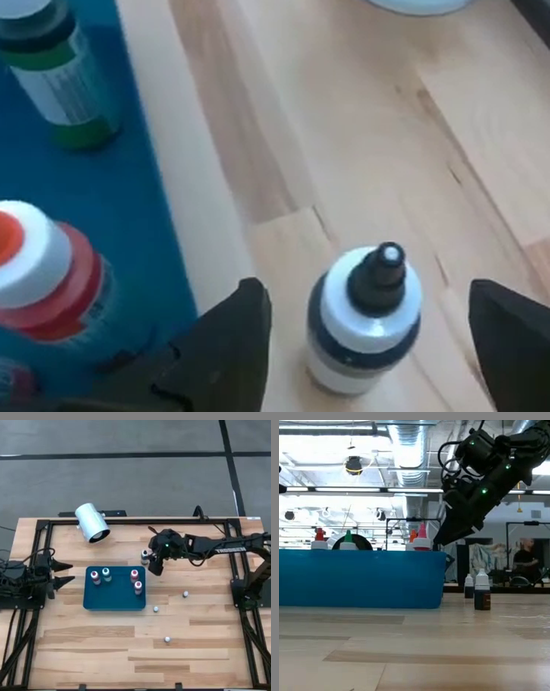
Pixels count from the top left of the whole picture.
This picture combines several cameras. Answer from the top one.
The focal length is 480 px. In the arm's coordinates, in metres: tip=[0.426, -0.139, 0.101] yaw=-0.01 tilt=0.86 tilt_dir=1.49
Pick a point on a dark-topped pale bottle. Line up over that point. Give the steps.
Dark-topped pale bottle: at (366, 321)
Spot straight below the gripper: (362, 314)
Offset right in the picture ≈ 0.002 m
Offset up in the picture ≈ -0.001 m
Picture right, in the arm's axes = (cos(yaw), sin(yaw)) = (cos(-0.01), sin(-0.01)) = (1.000, -0.010)
Picture up, in the arm's axes = (-sin(yaw), cos(yaw)) = (0.010, 1.000)
Move = offset right × picture right + offset up × picture up = 0.002 × (1.000, -0.010) + (-0.001) × (0.010, 1.000) = (0.002, -0.001) m
New position = tip + move = (0.426, -0.139) + (0.002, -0.001) = (0.428, -0.140) m
Distance to move = √(0.002² + (-0.001)²) = 0.002 m
Lined up before moving (within 0.02 m)? 0.002 < 0.02, so yes
